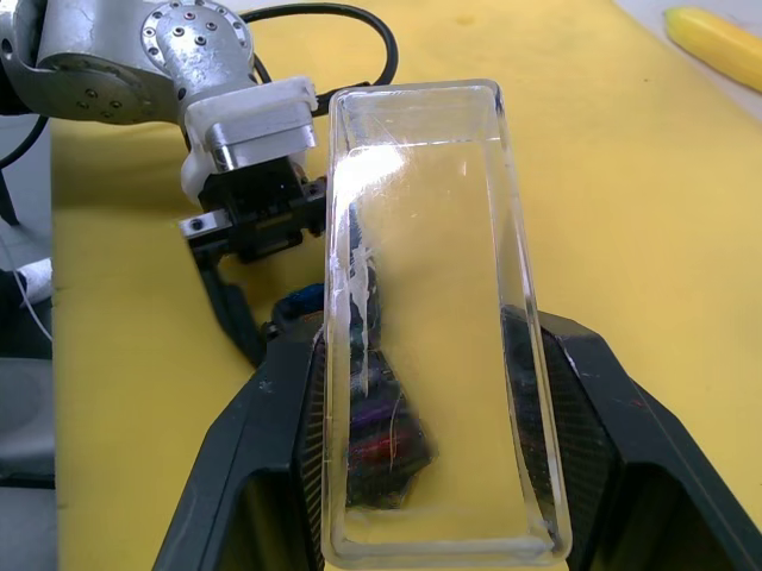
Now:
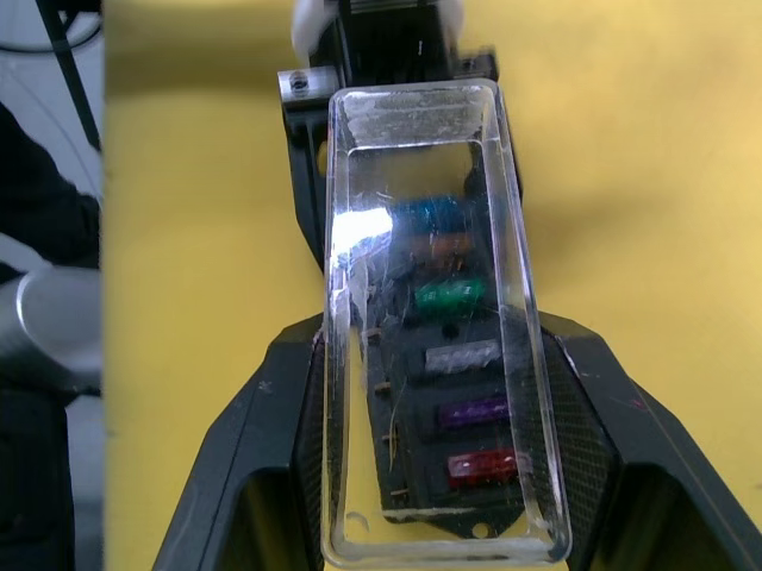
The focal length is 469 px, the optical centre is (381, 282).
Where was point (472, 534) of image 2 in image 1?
on the gripper
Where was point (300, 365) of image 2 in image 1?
on the gripper
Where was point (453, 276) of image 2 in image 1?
moved
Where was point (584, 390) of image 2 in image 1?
on the gripper
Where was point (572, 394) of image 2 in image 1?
on the gripper
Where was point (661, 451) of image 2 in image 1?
on the gripper
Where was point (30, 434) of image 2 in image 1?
out of view
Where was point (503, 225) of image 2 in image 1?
on the gripper
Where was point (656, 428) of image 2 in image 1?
on the gripper
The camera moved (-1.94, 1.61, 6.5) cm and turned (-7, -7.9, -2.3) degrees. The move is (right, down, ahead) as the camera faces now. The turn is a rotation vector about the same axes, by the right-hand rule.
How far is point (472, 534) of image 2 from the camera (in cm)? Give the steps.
Same point in image 1: it moves with the camera, so can't triangulate
Depth ~ 7.2 cm
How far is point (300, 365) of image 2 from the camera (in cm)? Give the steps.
Same point in image 1: it moves with the camera, so can't triangulate
Depth ~ 7.5 cm
